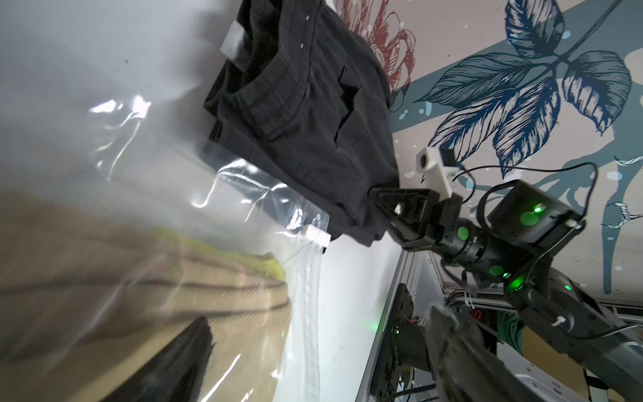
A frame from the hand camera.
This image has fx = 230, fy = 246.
Is it an upward or downward move in the gripper's image to point at the black trousers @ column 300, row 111?
A: down
B: up
B
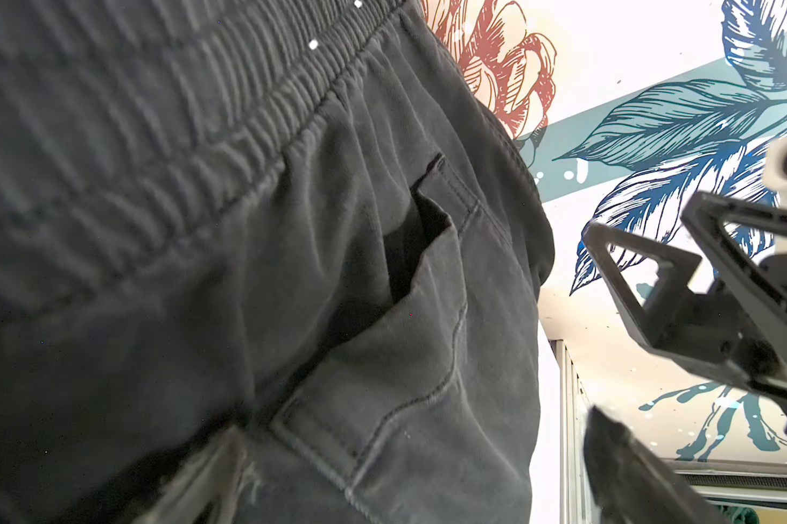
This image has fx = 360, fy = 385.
Is it an upward or downward move in the gripper's image to point at the black trousers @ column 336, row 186?
A: down
B: up
B
